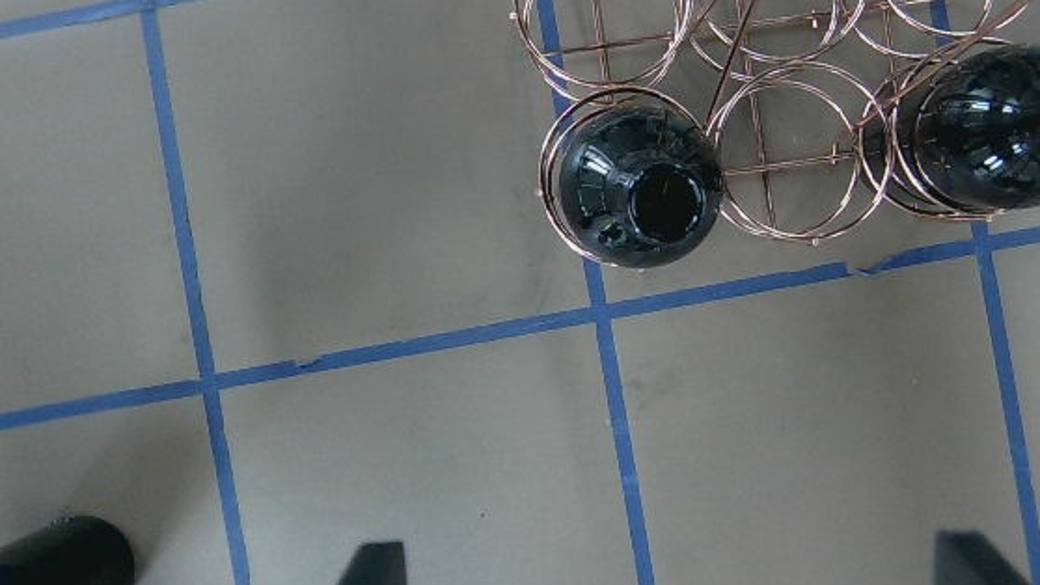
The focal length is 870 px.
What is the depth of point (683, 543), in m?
0.530
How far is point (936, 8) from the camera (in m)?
0.532
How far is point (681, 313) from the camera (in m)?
0.531
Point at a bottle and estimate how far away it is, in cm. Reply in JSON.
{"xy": [640, 172], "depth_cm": 27.8}
